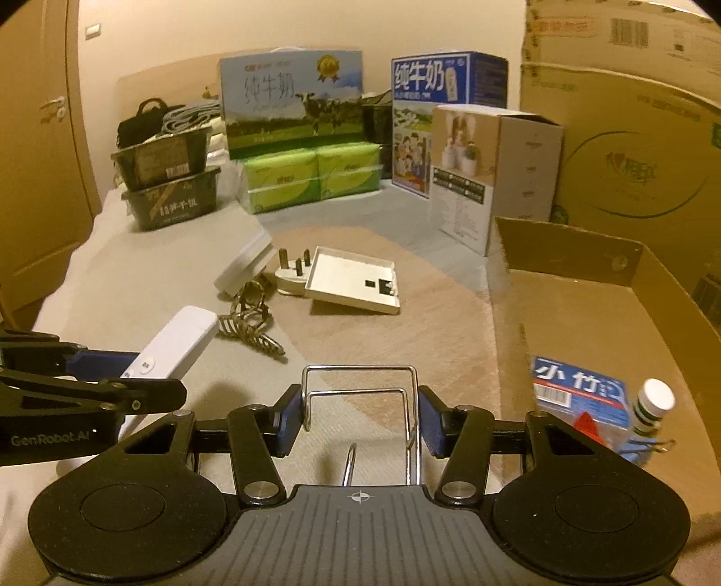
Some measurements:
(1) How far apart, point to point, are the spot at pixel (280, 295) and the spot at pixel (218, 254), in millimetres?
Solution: About 155 mm
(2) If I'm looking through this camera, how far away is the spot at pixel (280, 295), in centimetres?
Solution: About 33.9 cm
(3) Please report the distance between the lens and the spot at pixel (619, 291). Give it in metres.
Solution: About 0.325 m
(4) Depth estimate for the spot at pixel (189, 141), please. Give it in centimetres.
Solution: About 49.3 cm
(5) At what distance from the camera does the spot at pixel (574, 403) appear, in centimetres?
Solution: About 16.9 cm
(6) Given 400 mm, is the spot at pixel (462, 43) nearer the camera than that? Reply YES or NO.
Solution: NO
